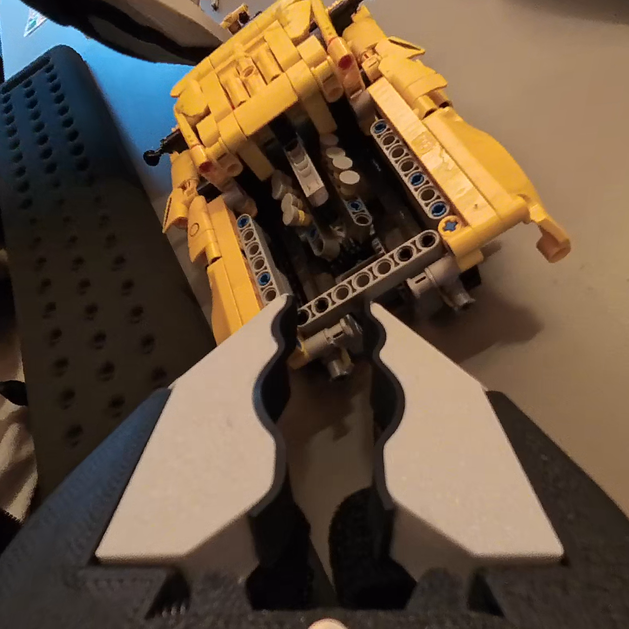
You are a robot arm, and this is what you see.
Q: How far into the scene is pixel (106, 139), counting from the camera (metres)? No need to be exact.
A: 0.33 metres
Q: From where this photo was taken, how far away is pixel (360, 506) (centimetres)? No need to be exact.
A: 15 centimetres
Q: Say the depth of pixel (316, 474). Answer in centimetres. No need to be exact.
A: 17 centimetres
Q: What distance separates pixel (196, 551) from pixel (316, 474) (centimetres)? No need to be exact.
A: 11 centimetres
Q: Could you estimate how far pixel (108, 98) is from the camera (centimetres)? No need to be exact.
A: 39 centimetres
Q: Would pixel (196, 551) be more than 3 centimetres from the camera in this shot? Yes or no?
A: yes
